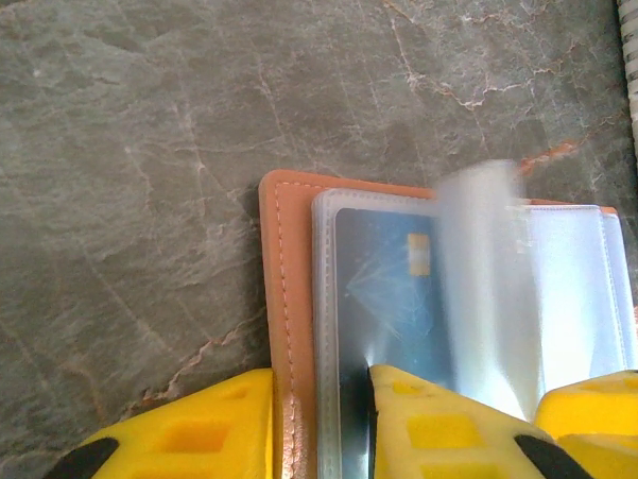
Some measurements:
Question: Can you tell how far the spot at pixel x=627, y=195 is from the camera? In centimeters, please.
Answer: 19.0 centimeters

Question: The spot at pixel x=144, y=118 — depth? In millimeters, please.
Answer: 87 millimeters

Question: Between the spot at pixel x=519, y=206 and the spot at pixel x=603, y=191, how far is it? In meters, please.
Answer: 0.066 meters

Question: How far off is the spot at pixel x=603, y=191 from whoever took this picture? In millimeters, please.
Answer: 179 millimeters

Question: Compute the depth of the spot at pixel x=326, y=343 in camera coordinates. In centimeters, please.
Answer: 9.3 centimeters

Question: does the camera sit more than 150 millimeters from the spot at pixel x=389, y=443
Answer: nope

